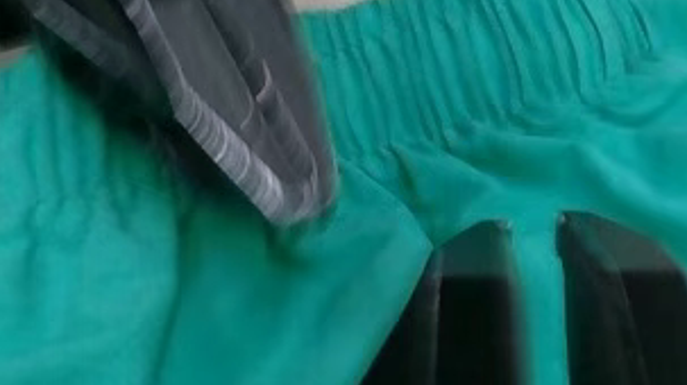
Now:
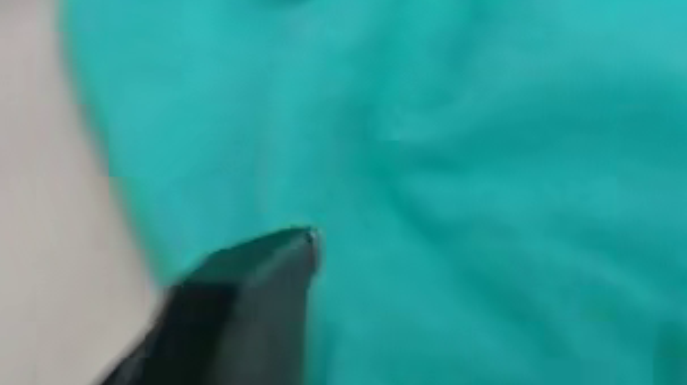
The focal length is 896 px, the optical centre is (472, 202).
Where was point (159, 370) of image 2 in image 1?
on the gripper
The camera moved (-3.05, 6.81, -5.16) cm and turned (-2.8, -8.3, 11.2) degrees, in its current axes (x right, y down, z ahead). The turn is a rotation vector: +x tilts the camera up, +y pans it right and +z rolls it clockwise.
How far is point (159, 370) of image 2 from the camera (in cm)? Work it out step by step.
Same point in image 1: it moves with the camera, so can't triangulate
Estimated depth ~ 6.9 cm
